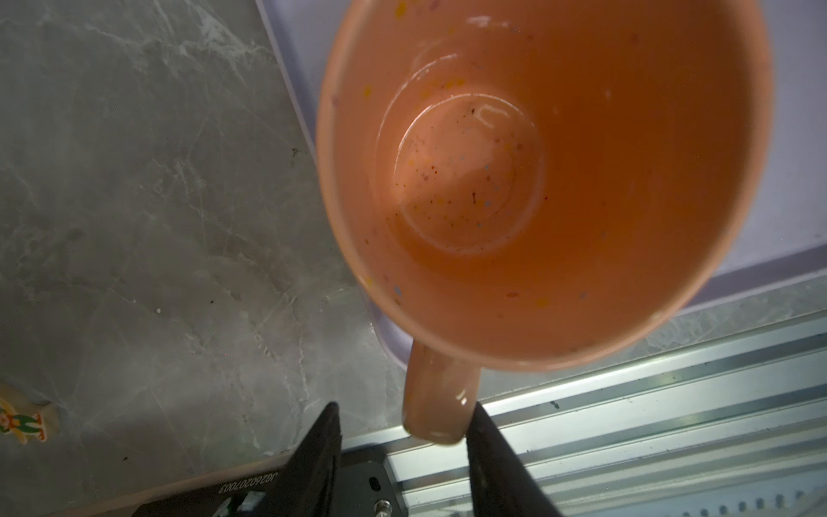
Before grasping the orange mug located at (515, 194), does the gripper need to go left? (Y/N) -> N
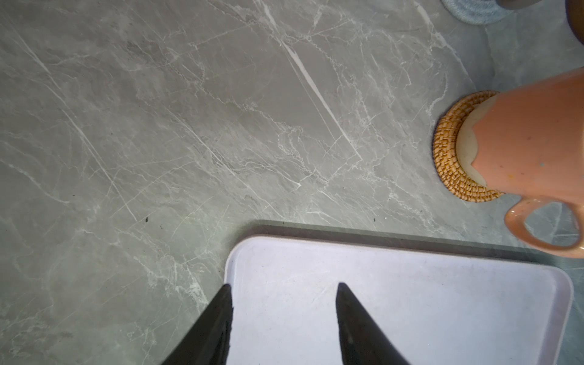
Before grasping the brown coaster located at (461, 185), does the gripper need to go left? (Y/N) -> N
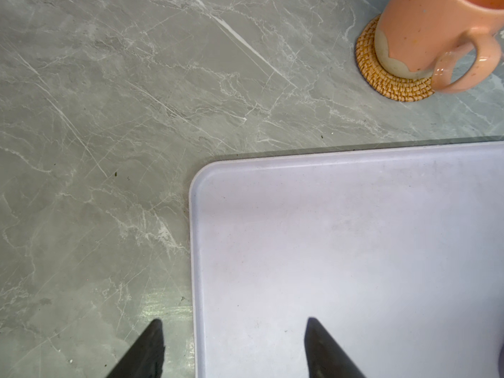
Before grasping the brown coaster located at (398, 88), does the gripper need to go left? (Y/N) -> N
